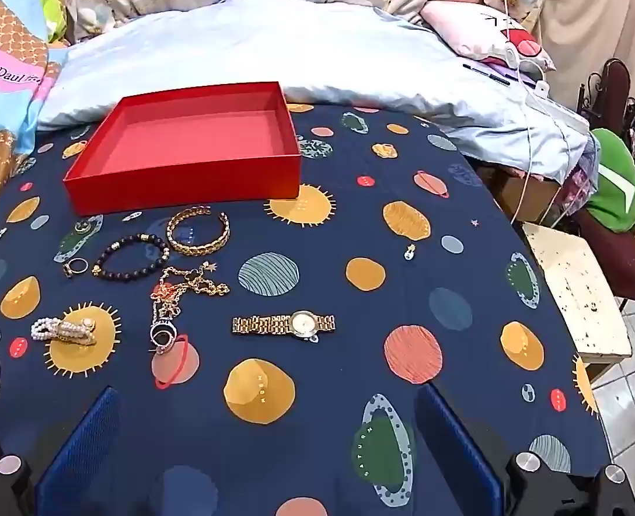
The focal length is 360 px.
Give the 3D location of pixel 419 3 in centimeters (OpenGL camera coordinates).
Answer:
(40.3, 92.3, -104.1)

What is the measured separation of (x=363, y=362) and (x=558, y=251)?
0.80 m

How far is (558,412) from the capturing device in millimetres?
228

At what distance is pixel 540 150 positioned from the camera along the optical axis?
2.046ft

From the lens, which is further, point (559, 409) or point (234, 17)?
point (234, 17)

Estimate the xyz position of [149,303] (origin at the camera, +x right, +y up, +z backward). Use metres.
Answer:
(-0.134, -0.036, -0.265)

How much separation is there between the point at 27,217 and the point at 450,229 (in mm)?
484

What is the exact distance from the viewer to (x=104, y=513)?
0.491 ft

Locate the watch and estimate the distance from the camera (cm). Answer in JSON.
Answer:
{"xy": [285, 325], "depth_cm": 26.3}

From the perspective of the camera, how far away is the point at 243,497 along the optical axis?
176 millimetres

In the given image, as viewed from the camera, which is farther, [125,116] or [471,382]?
[125,116]

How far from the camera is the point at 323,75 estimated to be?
579 millimetres

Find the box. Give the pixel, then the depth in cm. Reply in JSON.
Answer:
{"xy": [186, 187], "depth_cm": 33.3}

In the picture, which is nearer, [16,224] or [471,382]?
[471,382]

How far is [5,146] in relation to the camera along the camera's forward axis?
38.0 cm

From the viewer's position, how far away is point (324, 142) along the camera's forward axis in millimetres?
464

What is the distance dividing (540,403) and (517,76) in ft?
3.57

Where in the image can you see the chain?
(217, 289)

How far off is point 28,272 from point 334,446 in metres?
0.32

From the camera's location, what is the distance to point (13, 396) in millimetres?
187
